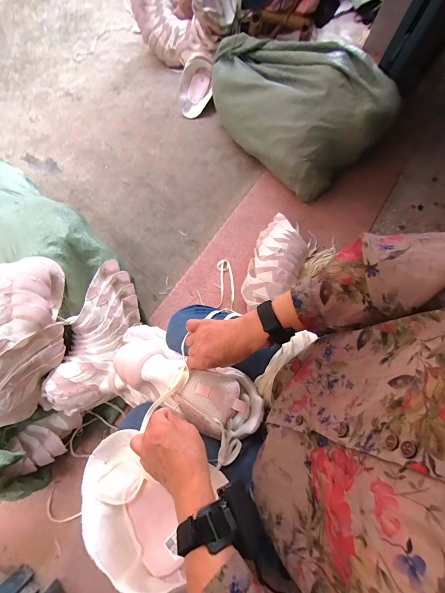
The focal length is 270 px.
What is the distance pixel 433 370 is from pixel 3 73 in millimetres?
2276

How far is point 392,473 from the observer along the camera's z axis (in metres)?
0.195

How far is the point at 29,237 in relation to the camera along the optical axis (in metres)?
0.719

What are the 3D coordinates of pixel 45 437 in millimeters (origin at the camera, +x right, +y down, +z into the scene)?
(-457, 364, 697)

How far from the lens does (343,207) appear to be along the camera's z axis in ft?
3.925

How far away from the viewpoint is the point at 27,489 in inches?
26.22

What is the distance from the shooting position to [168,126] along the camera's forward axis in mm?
1340

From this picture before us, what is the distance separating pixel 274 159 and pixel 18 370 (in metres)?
1.080

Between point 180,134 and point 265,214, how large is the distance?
61.3 cm

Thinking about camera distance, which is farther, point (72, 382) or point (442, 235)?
point (72, 382)

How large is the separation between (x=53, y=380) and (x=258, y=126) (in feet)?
3.638

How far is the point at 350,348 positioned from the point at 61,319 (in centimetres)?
69.1

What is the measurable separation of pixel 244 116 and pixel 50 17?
1667 mm

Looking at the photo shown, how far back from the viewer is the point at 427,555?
0.503 feet

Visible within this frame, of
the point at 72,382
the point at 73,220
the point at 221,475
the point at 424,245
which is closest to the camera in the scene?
the point at 424,245

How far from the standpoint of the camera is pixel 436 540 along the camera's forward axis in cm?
15.3

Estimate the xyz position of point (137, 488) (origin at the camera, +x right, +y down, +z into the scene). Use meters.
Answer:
(-0.120, 0.271, 0.380)

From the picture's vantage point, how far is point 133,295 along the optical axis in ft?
2.610

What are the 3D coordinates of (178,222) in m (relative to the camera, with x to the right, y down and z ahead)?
(-0.182, -0.305, 1.113)

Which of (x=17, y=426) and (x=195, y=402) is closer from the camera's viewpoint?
(x=195, y=402)

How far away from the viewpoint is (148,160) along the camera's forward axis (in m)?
1.243

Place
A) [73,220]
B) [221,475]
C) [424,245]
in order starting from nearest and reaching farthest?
1. [424,245]
2. [221,475]
3. [73,220]
